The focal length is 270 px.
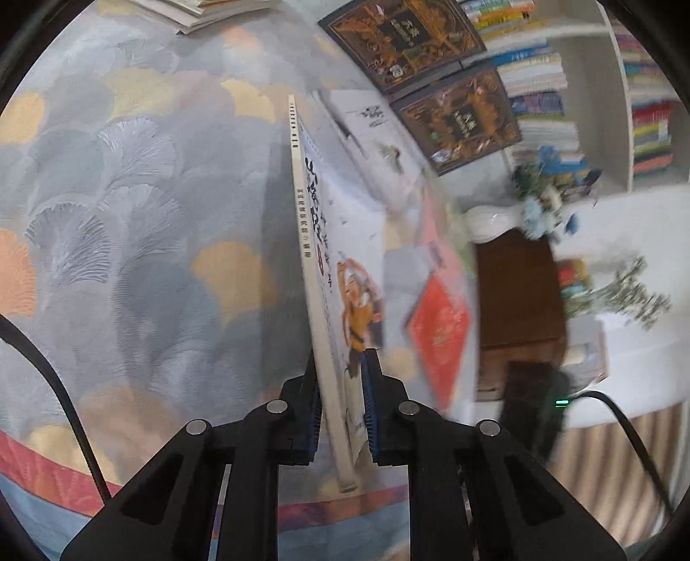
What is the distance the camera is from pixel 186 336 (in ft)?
0.377

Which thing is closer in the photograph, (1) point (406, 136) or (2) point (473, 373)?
(1) point (406, 136)

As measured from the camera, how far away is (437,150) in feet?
1.524

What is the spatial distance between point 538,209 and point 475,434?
0.604 meters

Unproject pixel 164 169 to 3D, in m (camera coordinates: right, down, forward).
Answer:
(-0.098, -0.065, 0.112)

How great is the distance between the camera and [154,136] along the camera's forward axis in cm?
10.6

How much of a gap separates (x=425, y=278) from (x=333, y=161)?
19.7 cm

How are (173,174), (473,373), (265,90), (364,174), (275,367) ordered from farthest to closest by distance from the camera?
(473,373)
(364,174)
(265,90)
(275,367)
(173,174)

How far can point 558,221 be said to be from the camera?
1.576 ft

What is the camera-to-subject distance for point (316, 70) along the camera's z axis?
0.785ft

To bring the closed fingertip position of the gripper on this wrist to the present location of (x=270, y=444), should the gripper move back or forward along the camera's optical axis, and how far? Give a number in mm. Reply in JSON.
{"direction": "back", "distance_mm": 65}

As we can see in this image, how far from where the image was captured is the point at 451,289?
41.3 cm

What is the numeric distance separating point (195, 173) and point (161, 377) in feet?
0.369

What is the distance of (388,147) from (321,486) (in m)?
0.400

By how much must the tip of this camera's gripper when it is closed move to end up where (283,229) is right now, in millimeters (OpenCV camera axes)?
(-40, -74, 44)

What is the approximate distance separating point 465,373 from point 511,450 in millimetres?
458

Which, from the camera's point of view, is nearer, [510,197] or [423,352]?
[423,352]

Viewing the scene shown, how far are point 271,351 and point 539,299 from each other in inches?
24.43

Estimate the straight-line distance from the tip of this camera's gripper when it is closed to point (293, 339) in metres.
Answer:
0.048

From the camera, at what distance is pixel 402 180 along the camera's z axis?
349mm

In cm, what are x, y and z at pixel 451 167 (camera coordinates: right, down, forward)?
(23.2, -25.7, 49.2)

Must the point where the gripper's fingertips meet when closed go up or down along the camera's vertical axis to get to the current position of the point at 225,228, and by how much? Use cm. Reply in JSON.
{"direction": "up", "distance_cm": 6.9}

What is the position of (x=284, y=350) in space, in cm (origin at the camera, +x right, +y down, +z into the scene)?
(-3.6, 3.9, 16.0)

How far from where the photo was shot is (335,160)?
0.233 meters

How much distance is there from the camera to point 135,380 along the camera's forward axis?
0.089m

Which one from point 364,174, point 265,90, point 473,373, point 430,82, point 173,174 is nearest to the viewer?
point 173,174

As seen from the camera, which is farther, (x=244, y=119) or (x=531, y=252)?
(x=531, y=252)
